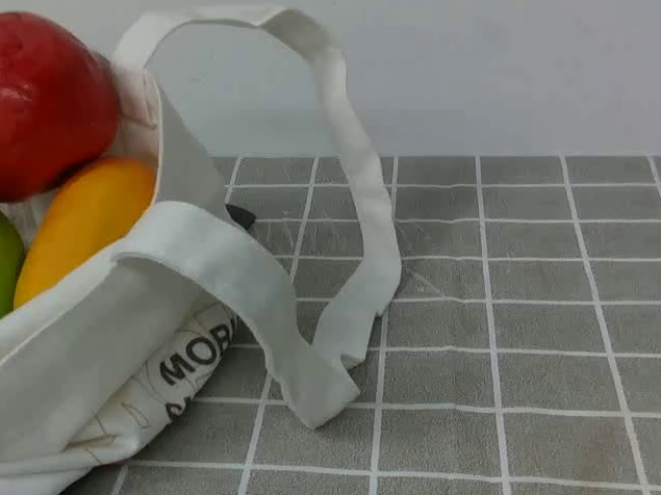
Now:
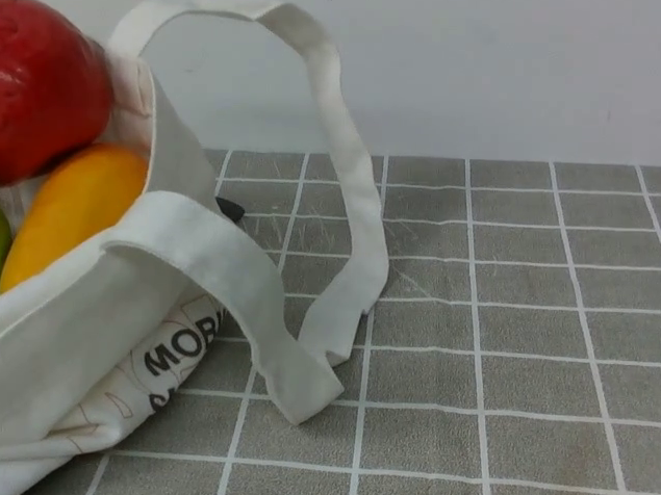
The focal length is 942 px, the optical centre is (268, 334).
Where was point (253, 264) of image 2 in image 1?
[263, 270]
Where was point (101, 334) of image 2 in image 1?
[115, 345]
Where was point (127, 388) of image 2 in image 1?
[143, 398]
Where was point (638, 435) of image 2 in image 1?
[658, 428]
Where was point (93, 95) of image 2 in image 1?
[100, 108]
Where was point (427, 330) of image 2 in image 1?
[442, 329]
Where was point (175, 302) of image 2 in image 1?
[188, 310]
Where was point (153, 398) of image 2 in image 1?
[169, 407]
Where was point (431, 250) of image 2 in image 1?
[444, 249]
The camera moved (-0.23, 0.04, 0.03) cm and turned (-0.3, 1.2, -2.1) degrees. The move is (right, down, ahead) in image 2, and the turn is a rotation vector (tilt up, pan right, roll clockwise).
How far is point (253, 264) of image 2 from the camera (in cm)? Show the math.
Match in image 1: (263, 270)
Lens distortion: small
With the camera's turn undone = (263, 270) rotated by (0.3, -1.2, 2.1) degrees = (246, 265)
Disparity in x = 246 − 253 = -7 px, too small to triangulate
Depth by eye ≈ 32.8 cm
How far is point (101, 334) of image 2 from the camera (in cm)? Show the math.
Match in image 1: (115, 345)
Lens distortion: small
With the camera's turn undone = (115, 345) rotated by (0.3, -1.2, 2.1) degrees = (94, 334)
Disparity in x = 94 − 101 = -7 px, too small to triangulate
Depth by eye ≈ 34.7 cm
